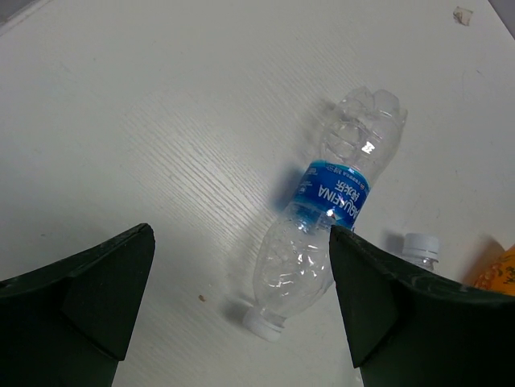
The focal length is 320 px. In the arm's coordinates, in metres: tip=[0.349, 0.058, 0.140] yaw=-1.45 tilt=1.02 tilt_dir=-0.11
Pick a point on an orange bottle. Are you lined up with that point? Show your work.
Orange bottle: at (497, 278)
Where the gripper would land if lowered vertically: (193, 229)
Gap right in the image ≈ 0.311 m
Gap up in the image ≈ -0.052 m
Image right, in the arm's axes = (cos(yaw), sin(yaw)) = (cos(-1.45), sin(-1.45)) = (0.121, -0.993)
Image up, in the arm's axes = (-sin(yaw), cos(yaw)) = (0.993, 0.121)
Move = gap right × image right + gap up × image up = 0.311 × (0.121, -0.993) + (-0.052) × (0.993, 0.121) = (-0.014, -0.315) m
Goal = tip + move = (0.349, 0.058) + (-0.014, -0.315) = (0.335, -0.257) m
Length of the move = √((-0.014)² + (-0.315)²) = 0.315 m
Lined up (within 0.02 m)? 0.315 ≥ 0.02, so no
